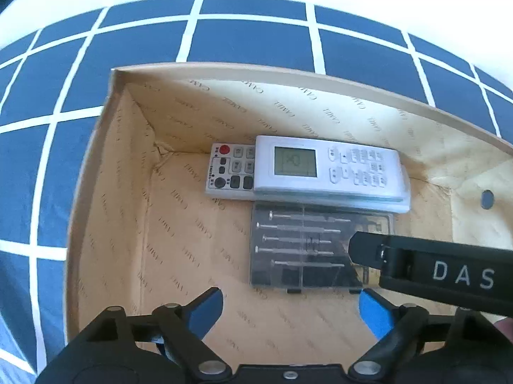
The breadth of the display at (290,161) is about 3 centimeters.
Measured from the camera, the cardboard box at (150,242) is 20 centimeters away.
The display at (290,161) and the cardboard box at (150,242) are 13 centimeters apart.
